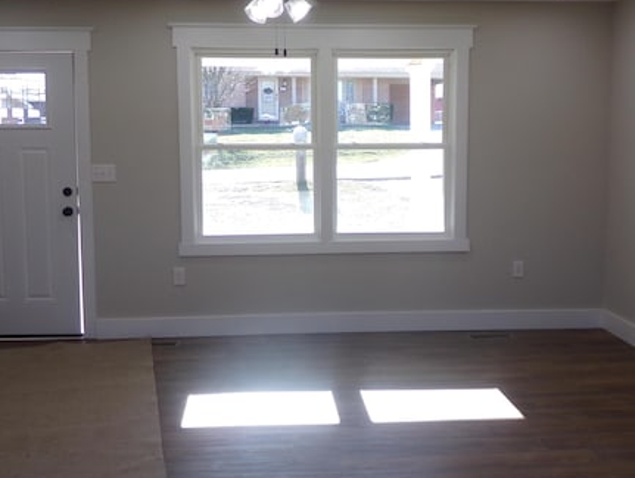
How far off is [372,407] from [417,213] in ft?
6.18

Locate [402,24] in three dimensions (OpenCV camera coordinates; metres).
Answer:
(0.61, -1.52, 5.07)

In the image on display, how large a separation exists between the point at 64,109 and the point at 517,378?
138 inches

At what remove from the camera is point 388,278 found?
5.33 m

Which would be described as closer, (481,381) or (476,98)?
(481,381)

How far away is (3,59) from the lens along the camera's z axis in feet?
16.5

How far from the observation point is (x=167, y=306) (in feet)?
17.4

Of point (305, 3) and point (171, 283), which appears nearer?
point (305, 3)

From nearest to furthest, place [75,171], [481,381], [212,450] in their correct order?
[212,450], [481,381], [75,171]

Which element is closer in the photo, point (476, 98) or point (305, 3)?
point (305, 3)

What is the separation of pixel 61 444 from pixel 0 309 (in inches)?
81.4

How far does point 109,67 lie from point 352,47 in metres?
1.70

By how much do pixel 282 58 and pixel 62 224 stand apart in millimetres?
1958

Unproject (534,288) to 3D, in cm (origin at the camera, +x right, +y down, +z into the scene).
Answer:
(162, 37, 540)

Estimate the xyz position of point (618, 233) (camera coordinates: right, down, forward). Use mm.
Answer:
(2167, -37, 5165)

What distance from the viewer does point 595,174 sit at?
529 centimetres

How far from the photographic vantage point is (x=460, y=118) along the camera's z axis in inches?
204

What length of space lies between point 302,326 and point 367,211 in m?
0.97

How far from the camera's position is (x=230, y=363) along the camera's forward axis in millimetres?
4680

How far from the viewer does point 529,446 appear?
3458mm

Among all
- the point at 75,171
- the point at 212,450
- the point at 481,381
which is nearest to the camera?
the point at 212,450

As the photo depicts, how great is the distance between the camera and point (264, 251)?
17.2 ft

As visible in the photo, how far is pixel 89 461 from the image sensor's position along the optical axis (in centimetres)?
338
